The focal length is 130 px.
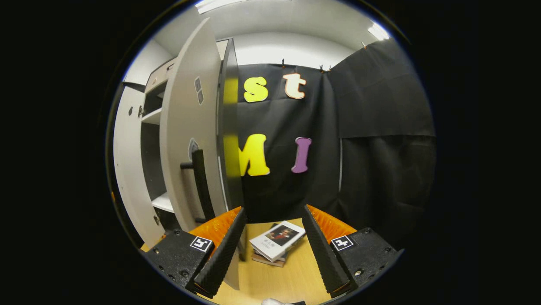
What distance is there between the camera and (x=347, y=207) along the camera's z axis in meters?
0.791

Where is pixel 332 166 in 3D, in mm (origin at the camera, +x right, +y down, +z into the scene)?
(473, 111, 913)

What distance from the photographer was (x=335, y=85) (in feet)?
2.690

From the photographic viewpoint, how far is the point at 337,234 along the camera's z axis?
75 millimetres

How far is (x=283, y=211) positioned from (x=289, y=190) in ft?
0.653

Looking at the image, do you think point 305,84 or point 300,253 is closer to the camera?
point 300,253

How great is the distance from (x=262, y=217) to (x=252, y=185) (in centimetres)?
31.6

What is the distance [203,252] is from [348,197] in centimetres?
102.3

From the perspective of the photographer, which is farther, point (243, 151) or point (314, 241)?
point (243, 151)

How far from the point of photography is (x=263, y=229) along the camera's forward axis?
0.659m

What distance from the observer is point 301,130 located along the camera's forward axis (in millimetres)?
913

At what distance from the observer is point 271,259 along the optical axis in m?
0.330

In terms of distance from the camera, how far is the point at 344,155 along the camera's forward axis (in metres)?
0.852

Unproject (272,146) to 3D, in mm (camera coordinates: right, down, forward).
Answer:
(16, -44, 895)

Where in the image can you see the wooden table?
(291, 275)

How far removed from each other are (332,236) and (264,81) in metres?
1.084

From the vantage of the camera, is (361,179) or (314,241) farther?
(361,179)

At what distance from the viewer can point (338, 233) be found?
0.076m
